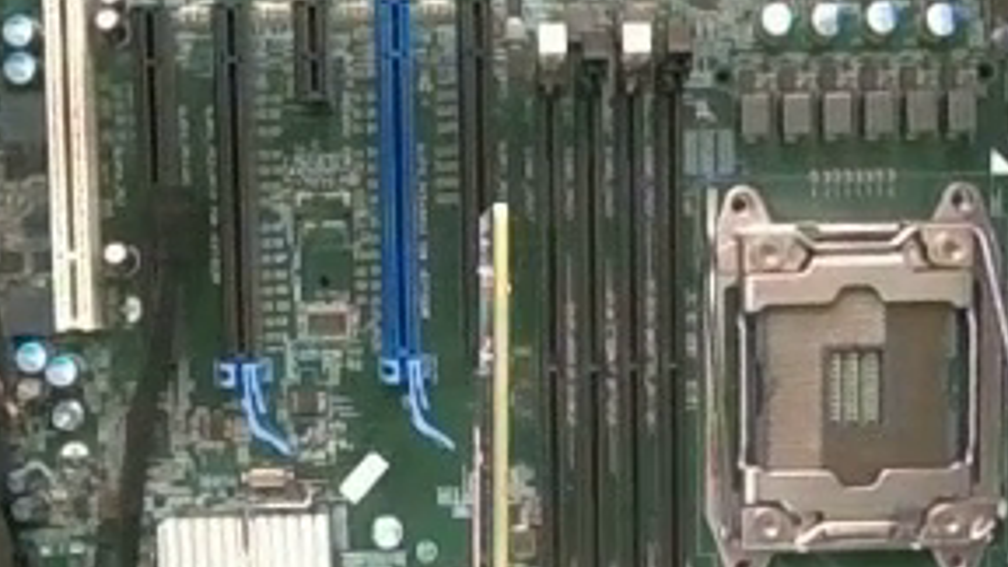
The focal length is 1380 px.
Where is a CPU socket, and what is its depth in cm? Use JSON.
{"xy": [855, 386], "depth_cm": 35.4}
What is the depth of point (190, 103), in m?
0.35
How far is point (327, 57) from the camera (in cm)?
34.3
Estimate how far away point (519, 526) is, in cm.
35.9
